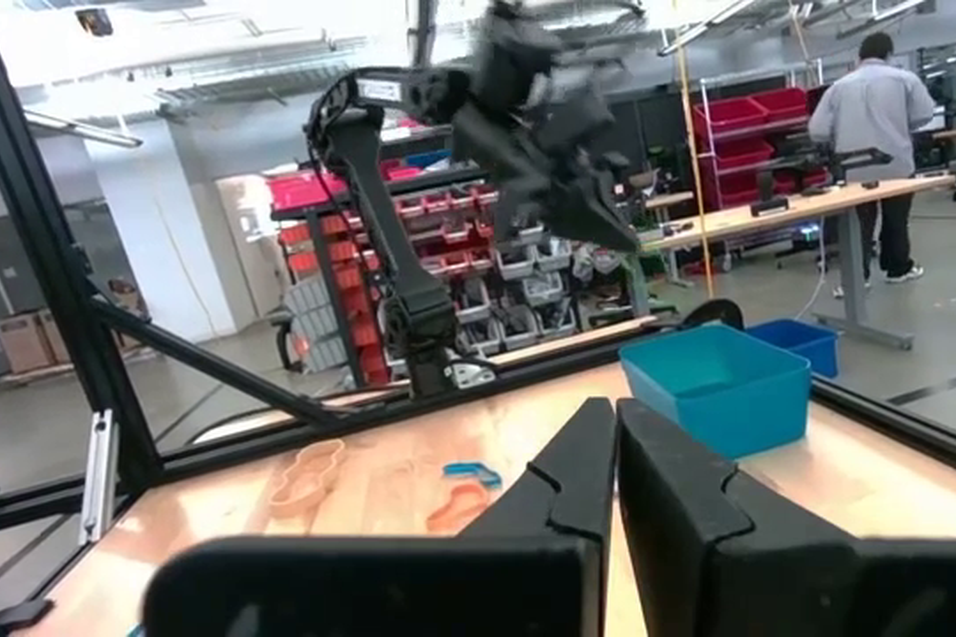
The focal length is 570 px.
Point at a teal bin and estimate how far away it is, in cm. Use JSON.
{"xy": [746, 416], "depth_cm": 48.3}
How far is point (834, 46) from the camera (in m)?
4.90
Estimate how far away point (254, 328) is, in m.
5.09
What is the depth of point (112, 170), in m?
4.70
